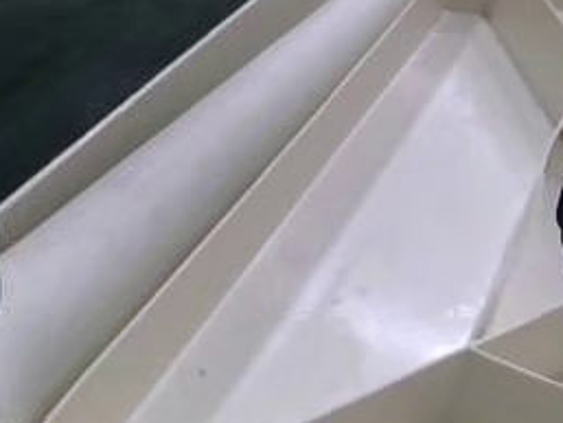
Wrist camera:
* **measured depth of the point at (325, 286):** 268 mm
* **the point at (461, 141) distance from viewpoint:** 328 mm
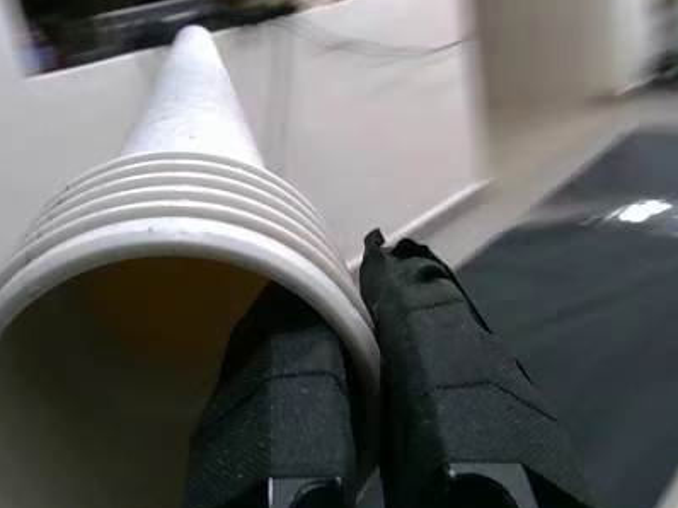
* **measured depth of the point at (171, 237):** 68 mm
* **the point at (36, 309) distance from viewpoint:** 85 mm
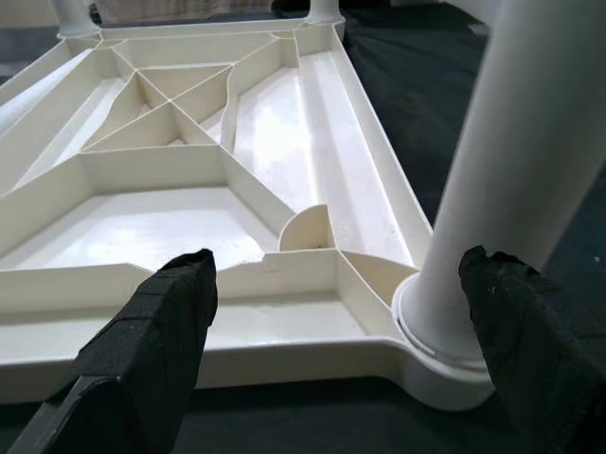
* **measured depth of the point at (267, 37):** 456 mm
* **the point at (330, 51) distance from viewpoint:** 453 mm
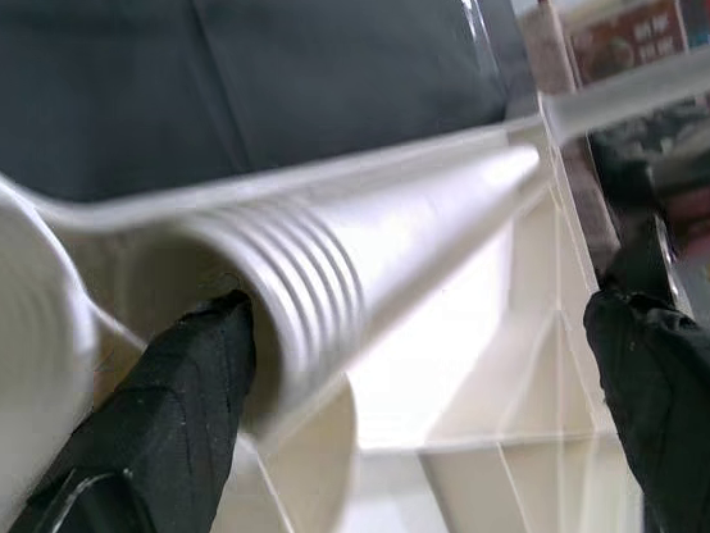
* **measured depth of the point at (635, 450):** 84 mm
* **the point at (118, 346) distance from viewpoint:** 86 mm
